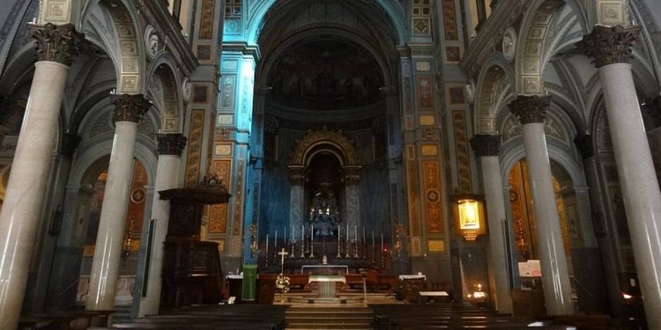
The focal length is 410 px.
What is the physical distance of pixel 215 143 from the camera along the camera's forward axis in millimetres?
14867

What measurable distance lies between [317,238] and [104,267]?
53.8 ft

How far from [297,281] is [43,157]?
12.4 metres

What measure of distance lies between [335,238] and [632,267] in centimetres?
1432

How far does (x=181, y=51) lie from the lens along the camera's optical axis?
10.7 metres

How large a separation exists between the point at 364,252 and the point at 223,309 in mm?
15638

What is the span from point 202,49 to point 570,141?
43.2 feet

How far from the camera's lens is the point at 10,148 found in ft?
43.6

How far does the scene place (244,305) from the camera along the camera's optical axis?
802 cm

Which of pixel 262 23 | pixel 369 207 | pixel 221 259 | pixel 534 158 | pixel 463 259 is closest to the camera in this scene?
pixel 534 158

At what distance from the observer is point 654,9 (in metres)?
9.01

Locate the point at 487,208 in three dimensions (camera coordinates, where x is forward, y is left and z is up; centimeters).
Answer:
(1013, -393, -108)

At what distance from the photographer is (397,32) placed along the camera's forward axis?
1769 centimetres

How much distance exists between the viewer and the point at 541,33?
8.30 metres

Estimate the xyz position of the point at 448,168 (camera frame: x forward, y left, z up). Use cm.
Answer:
(1156, -335, -10)

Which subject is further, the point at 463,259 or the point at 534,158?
the point at 463,259

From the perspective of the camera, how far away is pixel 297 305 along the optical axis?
1048 cm

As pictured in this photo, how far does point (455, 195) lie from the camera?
10.6m

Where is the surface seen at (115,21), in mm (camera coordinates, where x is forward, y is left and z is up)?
(8102, 4302, 2868)

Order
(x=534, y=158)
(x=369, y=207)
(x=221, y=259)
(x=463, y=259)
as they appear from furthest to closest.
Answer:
1. (x=369, y=207)
2. (x=221, y=259)
3. (x=463, y=259)
4. (x=534, y=158)

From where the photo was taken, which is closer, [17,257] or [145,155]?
[17,257]

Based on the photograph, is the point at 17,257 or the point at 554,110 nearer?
the point at 17,257

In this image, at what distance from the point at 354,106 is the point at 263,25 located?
8.95 meters
